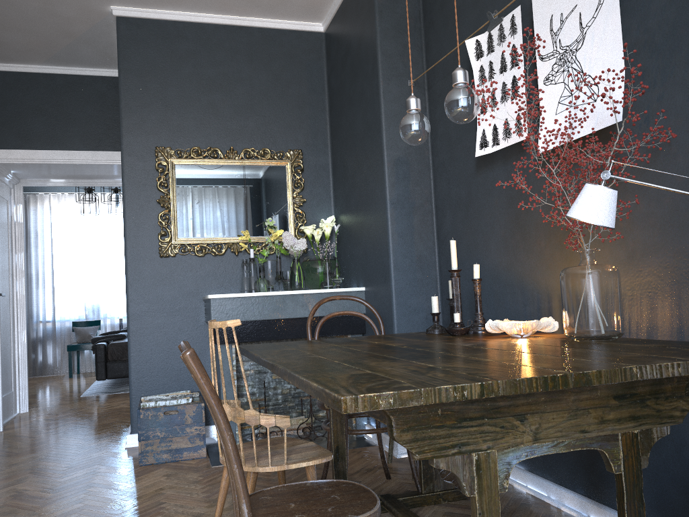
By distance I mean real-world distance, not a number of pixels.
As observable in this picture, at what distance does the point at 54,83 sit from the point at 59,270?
15.5 feet

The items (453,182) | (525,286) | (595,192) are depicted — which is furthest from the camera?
(453,182)

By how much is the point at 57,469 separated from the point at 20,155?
2731 millimetres

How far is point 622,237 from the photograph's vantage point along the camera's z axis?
6.28ft

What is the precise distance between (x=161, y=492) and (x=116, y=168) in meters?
3.52

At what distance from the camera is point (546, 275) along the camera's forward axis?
2520 mm

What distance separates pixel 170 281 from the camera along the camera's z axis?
4.13 meters

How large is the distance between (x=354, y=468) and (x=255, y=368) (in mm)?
1290

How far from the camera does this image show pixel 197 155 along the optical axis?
4212 millimetres

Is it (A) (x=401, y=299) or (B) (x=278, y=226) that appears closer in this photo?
(A) (x=401, y=299)

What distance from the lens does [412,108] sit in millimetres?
2091

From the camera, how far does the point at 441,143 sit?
11.2 feet

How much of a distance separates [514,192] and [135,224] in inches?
102

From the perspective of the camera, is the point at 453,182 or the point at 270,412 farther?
the point at 270,412

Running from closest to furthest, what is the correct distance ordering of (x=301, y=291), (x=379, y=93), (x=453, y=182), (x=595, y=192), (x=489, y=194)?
(x=595, y=192) → (x=489, y=194) → (x=453, y=182) → (x=379, y=93) → (x=301, y=291)

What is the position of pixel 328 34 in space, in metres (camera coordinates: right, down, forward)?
(-0.12, -1.75, 4.47)

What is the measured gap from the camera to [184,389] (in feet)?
13.5

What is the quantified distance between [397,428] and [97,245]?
354 inches

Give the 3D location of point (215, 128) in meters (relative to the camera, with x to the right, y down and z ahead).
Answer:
(-0.93, -1.00, 4.29)

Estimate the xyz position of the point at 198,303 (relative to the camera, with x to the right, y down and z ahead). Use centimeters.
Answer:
(-102, 25, 417)

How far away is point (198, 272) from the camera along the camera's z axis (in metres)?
4.19

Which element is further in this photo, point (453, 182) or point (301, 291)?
point (301, 291)

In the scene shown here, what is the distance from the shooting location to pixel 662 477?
6.43 ft
